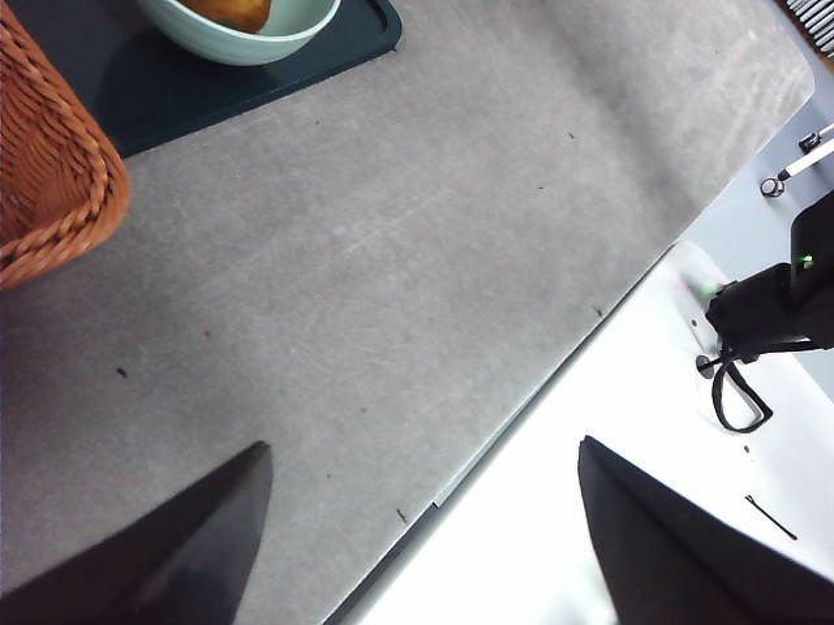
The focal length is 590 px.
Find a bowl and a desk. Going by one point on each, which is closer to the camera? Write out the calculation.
Bowl: at (262, 44), depth ≈ 30.4 cm
Desk: at (392, 261), depth ≈ 37.6 cm
Compare the depths: 30.4 < 37.6
Closer to the camera: bowl
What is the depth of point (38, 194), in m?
0.266
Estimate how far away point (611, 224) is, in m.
0.489
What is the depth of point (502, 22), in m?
0.515
